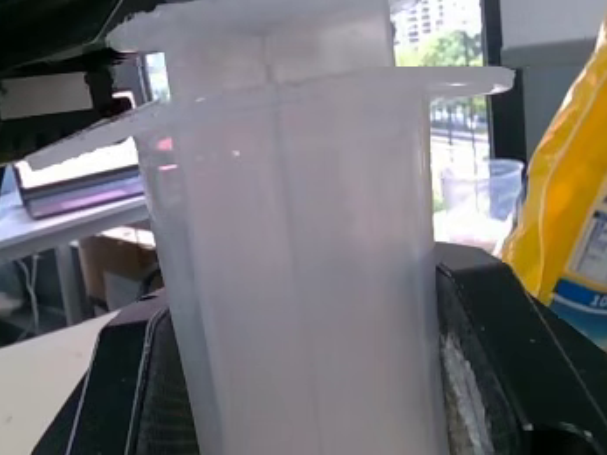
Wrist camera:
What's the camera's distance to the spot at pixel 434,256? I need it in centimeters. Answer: 8.6
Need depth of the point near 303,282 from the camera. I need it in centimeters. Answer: 7.7
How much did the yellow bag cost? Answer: Can't tell from a photo.
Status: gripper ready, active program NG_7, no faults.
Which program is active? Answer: The active program is NG_7.
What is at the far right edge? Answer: It's a yellow plastic package with some blue on it.
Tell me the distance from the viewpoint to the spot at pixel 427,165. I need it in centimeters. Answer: 8.0
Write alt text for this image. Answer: A gripper's black jaws hold a translucent white plastic object with a wide rim, in a room with a window behind.
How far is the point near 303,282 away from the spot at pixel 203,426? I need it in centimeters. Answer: 2.2
